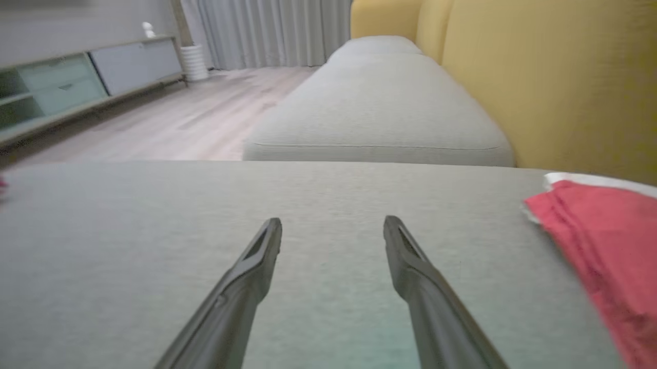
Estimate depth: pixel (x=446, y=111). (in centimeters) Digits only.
53.7
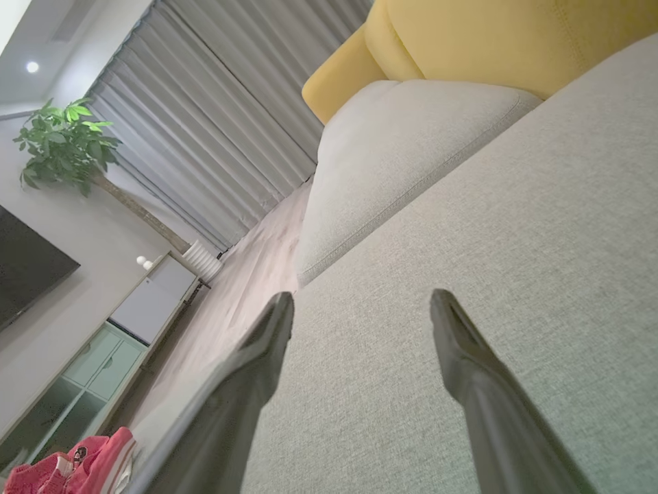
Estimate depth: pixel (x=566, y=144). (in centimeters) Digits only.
27.7
